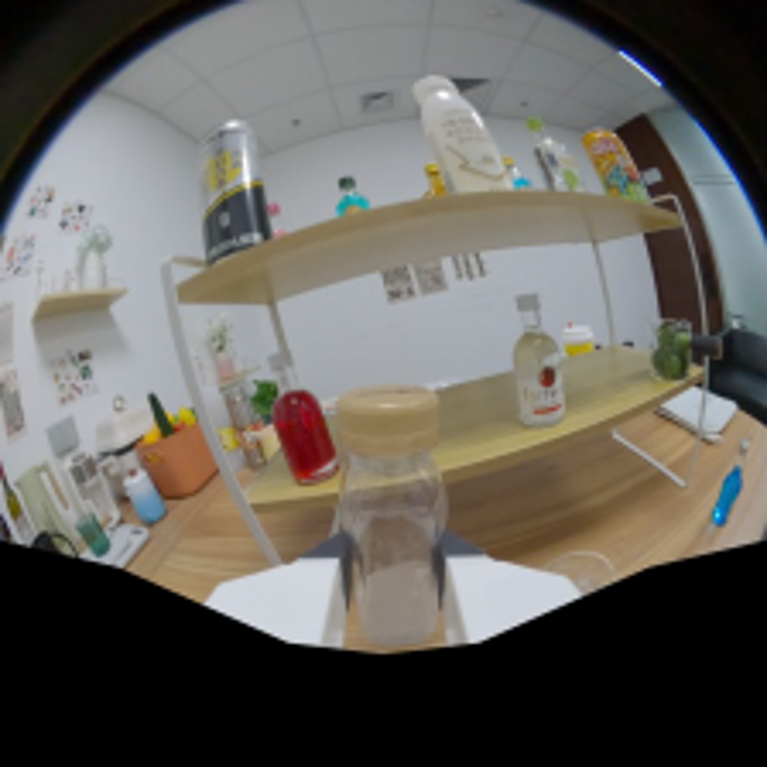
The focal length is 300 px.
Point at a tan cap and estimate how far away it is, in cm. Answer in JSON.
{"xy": [374, 422], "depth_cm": 8.3}
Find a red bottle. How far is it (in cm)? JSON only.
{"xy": [296, 412], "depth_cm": 20.3}
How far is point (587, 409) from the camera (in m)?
0.204
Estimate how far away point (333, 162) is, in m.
1.725
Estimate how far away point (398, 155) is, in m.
1.705
